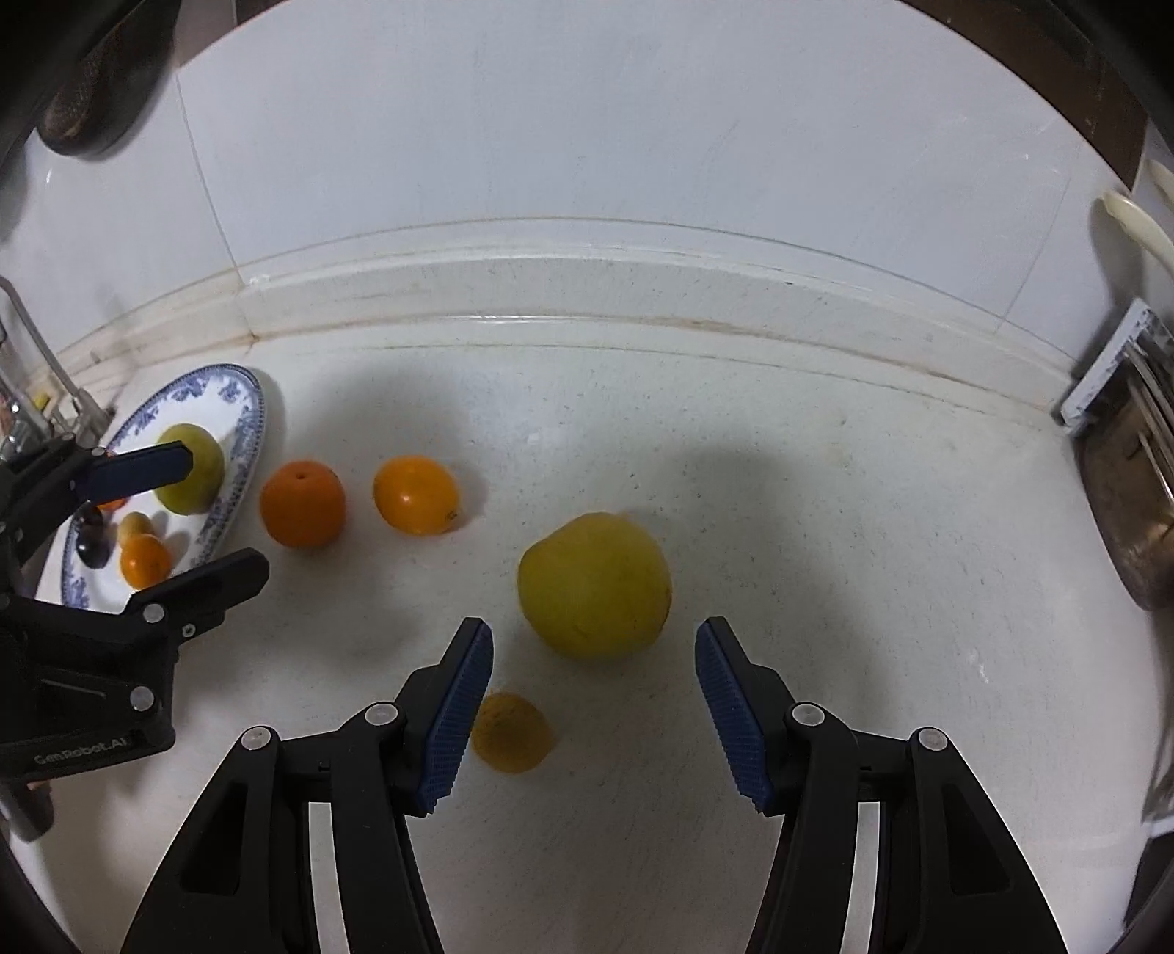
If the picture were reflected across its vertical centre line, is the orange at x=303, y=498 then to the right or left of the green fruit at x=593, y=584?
right
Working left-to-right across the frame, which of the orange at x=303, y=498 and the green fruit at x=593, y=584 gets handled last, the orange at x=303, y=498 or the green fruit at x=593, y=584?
the green fruit
